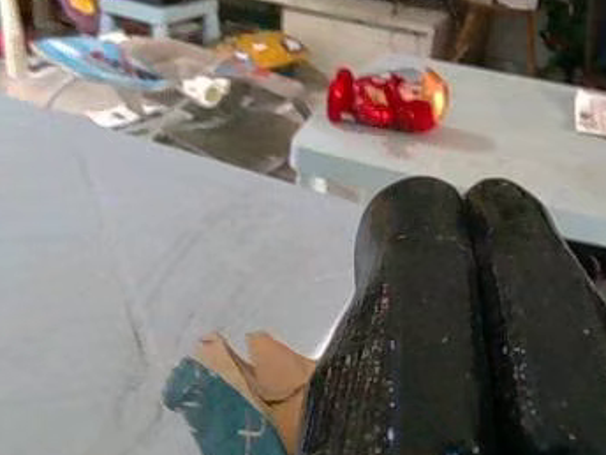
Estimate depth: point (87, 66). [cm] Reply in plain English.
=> Point (87, 66) is at a depth of 159.4 centimeters.
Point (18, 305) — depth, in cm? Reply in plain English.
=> Seen from the camera, point (18, 305) lies at a depth of 34.9 centimeters.
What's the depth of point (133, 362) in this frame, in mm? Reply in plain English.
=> From where the picture was taken, point (133, 362) is about 319 millimeters away.
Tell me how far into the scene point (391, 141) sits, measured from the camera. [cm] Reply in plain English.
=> Point (391, 141) sits 106.5 centimeters from the camera.
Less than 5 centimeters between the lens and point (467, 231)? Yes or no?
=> no
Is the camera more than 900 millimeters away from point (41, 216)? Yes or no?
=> no
